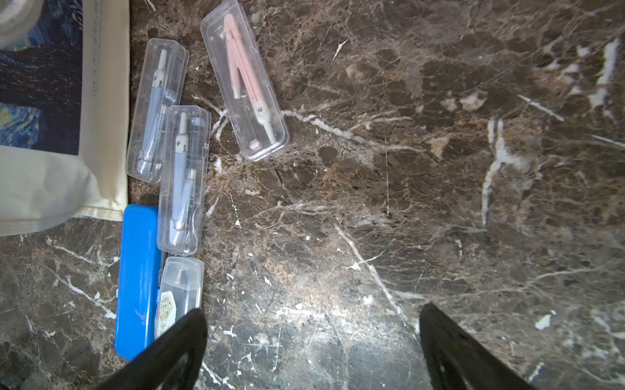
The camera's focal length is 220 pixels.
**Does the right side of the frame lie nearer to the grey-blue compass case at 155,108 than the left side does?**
No.

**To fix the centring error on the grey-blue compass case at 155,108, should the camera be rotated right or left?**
Left.

